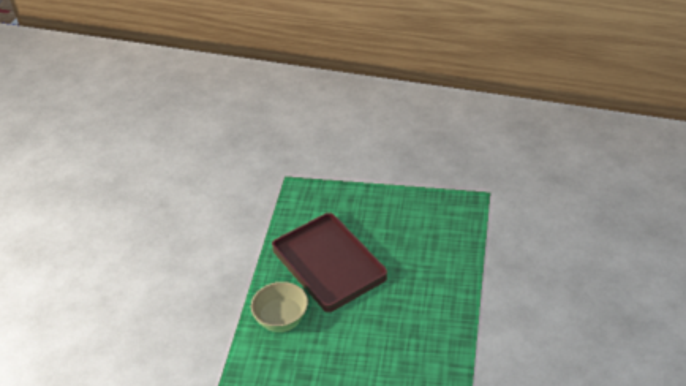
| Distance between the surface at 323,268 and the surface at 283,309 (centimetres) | 7.1 centimetres |
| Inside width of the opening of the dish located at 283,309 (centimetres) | 5.7 centimetres |
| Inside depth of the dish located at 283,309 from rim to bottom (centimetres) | 1.8 centimetres |
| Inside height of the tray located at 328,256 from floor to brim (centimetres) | 1.0 centimetres |
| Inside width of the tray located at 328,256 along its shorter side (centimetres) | 7.9 centimetres |
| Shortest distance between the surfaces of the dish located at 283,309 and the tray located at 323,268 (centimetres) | 1.3 centimetres |
